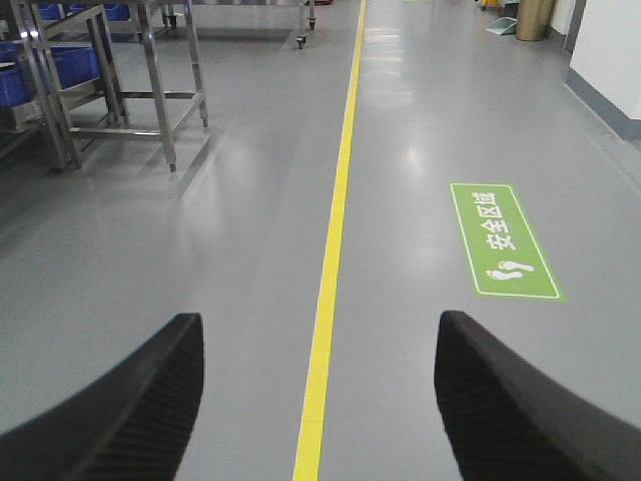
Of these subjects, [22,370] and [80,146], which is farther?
[80,146]

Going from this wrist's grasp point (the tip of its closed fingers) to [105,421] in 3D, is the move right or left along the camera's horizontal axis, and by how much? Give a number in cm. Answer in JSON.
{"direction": "left", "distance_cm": 3.1}

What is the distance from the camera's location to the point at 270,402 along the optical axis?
1.300 m

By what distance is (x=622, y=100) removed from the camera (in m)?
2.716

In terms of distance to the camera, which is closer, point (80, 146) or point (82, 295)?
point (82, 295)

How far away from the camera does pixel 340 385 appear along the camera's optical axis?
134.2 centimetres

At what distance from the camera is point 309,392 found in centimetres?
132.5

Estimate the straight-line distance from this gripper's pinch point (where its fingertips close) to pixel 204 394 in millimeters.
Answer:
1308

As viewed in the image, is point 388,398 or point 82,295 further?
point 82,295

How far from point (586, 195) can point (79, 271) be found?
2059mm

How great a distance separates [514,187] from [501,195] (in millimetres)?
105

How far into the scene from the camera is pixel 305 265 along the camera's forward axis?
1.778 metres

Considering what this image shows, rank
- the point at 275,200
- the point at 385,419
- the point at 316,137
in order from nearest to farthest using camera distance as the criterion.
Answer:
1. the point at 385,419
2. the point at 275,200
3. the point at 316,137

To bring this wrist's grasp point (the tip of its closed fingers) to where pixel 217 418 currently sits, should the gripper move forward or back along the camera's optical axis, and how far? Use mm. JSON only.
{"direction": "forward", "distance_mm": 1141}

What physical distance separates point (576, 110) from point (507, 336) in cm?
206.9

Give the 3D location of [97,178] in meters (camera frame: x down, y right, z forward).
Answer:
(-0.217, -1.036, 2.351)

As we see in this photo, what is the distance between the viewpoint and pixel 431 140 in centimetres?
267.7

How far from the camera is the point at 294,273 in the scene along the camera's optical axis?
1740 mm

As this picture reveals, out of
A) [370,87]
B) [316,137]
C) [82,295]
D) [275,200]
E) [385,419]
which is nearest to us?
[385,419]

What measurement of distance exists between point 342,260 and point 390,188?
1.874 feet

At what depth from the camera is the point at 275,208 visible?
210.5cm

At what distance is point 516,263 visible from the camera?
177.5 centimetres

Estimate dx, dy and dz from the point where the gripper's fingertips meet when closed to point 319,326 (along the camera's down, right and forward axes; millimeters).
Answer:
(281, 5, 1403)

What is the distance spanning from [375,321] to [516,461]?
4.901ft

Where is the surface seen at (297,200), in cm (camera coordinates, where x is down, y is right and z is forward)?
(-10.5, -8.8, 215.9)

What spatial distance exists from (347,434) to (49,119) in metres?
1.914

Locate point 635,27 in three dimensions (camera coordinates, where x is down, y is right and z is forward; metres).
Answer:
(-1.030, 1.653, 2.595)
